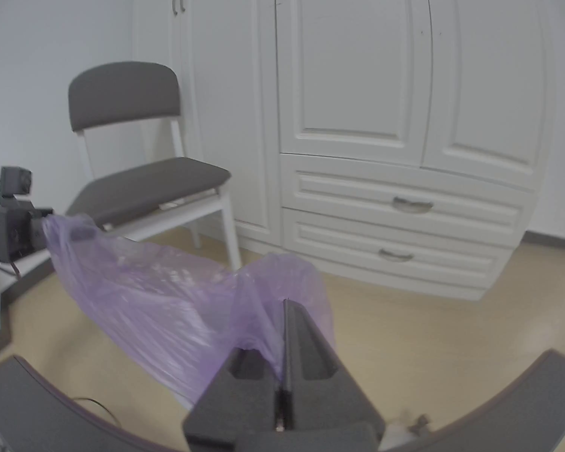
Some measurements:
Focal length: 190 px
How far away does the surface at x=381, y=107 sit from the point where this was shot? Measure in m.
From where the picture was taken, the surface at x=381, y=107 is about 0.390 m away.
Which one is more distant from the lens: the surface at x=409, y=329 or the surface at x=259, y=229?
Of the two, the surface at x=409, y=329 and the surface at x=259, y=229, the farther is the surface at x=259, y=229.
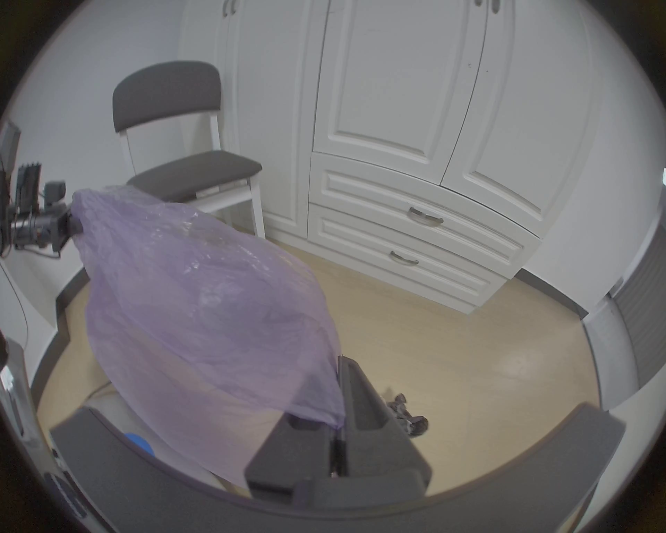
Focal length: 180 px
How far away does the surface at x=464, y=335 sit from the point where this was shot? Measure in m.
From where the picture was taken, the surface at x=464, y=335 is about 0.605 m away.
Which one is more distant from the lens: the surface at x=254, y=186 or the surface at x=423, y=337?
Of the two, the surface at x=254, y=186 and the surface at x=423, y=337, the farther is the surface at x=423, y=337.
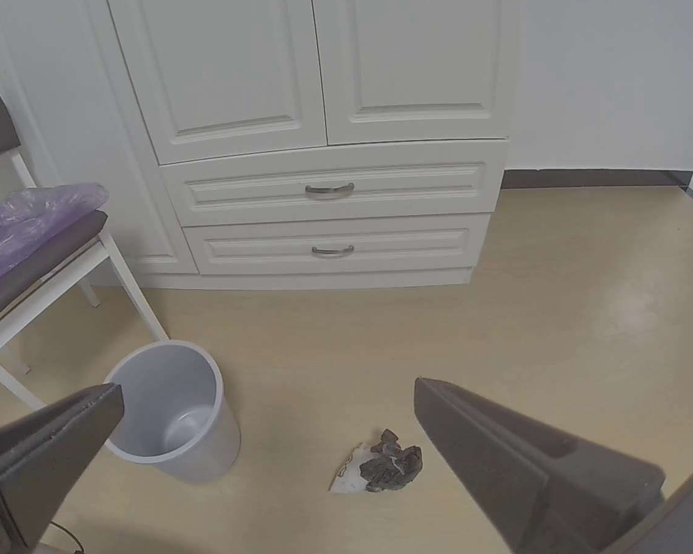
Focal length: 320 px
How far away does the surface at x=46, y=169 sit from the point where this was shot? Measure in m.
From where the picture was taken, the surface at x=46, y=169 is about 0.576 m away.
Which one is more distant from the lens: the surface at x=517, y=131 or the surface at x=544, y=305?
Of the two, the surface at x=517, y=131 and the surface at x=544, y=305, the farther is the surface at x=517, y=131.
